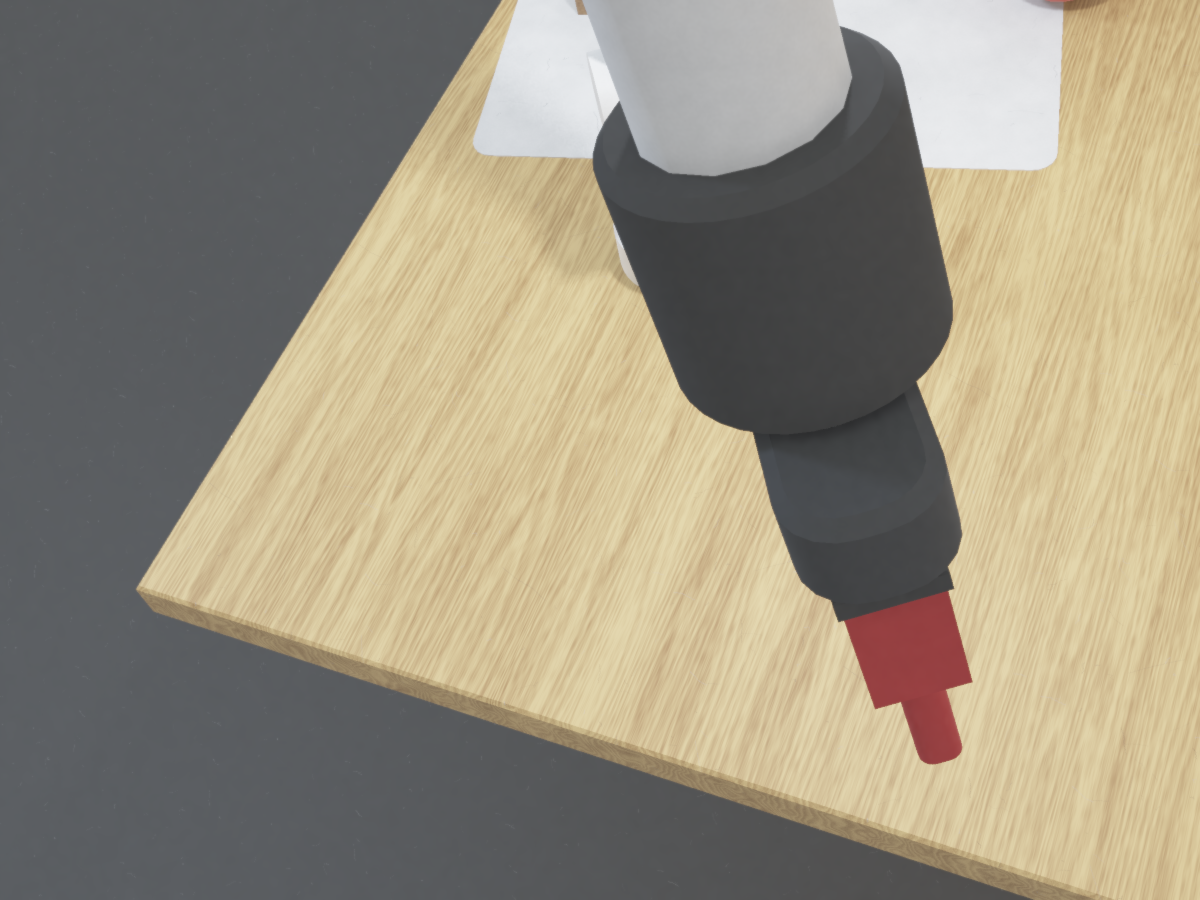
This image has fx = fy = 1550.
<question>The spot at pixel 941,422 is how far from the spot at pixel 347,184?
A) 0.48 metres B) 2.41 metres C) 0.82 metres D) 1.41 metres</question>
<answer>D</answer>
<question>Which has the larger distance to the camera, the spot at pixel 614,231 or the spot at pixel 347,184?
A) the spot at pixel 614,231 B) the spot at pixel 347,184</question>
<answer>B</answer>
<question>What is the true 3D distance from the spot at pixel 921,220 to the spot at pixel 173,297?
A) 2.77 metres B) 1.85 metres C) 1.23 metres</question>
<answer>B</answer>
